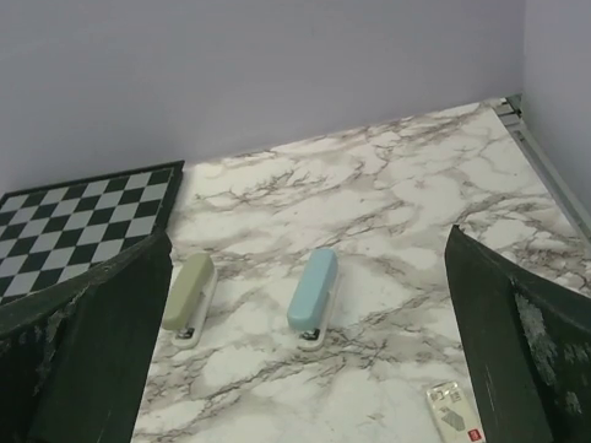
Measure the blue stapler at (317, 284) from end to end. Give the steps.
Actual size: about 10.6 cm
Endpoints: (300, 346), (327, 248)
Size in the image = sqrt((327 - 300)^2 + (346 - 248)^2) = 102 px
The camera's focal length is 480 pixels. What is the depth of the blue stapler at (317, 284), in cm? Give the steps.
Depth = focal length * actual size / size in the image = 480 * 10.6 / 102 = 49.9 cm
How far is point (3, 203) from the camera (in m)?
0.77
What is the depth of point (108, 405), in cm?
10.7
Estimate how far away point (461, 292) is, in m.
0.13
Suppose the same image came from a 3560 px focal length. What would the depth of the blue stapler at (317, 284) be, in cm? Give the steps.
Depth = focal length * actual size / size in the image = 3560 * 10.6 / 102 = 370.0 cm
